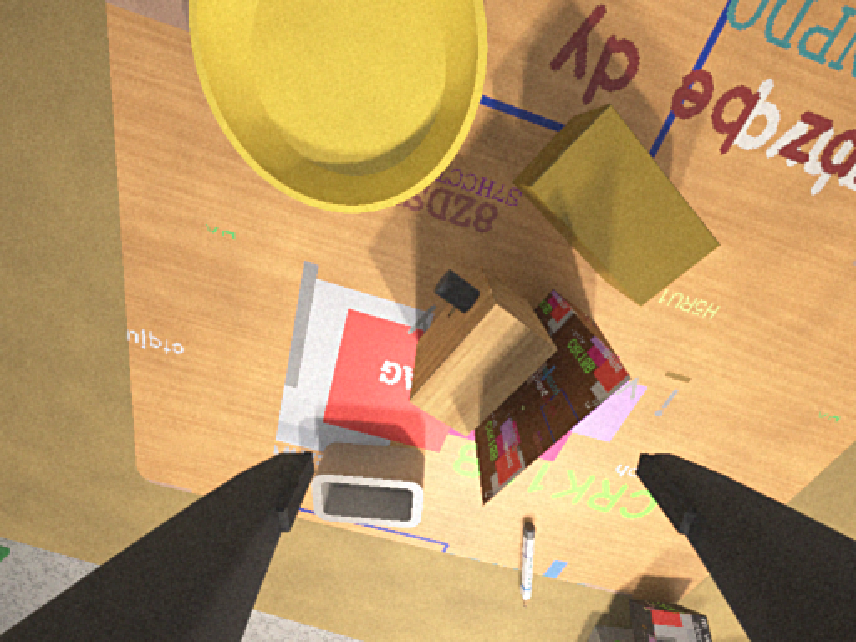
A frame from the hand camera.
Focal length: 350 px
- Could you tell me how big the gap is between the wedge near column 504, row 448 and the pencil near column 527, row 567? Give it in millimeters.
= 115
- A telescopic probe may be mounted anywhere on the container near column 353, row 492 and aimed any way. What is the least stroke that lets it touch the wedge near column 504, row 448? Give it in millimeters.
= 68
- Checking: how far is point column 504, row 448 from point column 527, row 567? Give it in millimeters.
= 207
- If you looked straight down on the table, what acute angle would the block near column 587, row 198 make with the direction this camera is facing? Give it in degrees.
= 53
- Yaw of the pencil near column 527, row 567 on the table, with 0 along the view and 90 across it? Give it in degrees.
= 10
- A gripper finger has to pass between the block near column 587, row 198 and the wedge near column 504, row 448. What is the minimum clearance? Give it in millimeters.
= 20
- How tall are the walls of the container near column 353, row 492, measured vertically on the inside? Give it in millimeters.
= 22
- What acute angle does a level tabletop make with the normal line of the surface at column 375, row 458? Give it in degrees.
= 0
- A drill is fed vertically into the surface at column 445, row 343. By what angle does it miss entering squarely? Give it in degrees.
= 90
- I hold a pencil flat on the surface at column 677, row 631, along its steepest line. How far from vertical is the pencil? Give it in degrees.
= 39
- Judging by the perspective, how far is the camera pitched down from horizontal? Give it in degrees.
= 66
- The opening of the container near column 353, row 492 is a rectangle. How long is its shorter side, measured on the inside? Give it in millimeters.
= 33
